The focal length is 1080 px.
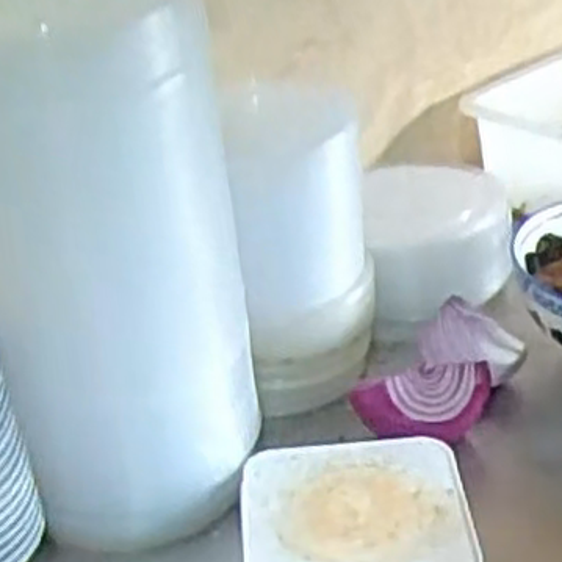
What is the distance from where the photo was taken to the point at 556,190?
0.988m

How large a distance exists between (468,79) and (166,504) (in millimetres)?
579

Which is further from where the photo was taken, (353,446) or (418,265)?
(418,265)

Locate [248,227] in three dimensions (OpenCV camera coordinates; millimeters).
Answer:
(-22, -35, 738)

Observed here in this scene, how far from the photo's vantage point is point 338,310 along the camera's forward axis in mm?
794

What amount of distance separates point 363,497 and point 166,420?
0.135 m

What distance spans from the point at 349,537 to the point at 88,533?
175 mm

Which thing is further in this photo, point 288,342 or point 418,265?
point 418,265

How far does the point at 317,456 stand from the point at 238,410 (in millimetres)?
61

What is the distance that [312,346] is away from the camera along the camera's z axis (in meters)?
0.792

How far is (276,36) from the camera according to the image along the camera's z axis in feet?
2.810

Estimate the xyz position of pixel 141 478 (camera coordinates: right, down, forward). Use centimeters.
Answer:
(-9.0, 12.8, 69.1)

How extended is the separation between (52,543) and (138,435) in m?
0.089

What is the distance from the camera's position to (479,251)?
0.882 metres

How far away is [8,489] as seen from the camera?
2.037 feet

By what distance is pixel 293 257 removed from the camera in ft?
2.497

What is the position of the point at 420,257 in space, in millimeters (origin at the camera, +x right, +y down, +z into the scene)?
(113, -18, 877)

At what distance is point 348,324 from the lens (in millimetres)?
801

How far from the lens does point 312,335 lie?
0.790 m

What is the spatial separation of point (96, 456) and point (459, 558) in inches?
9.34
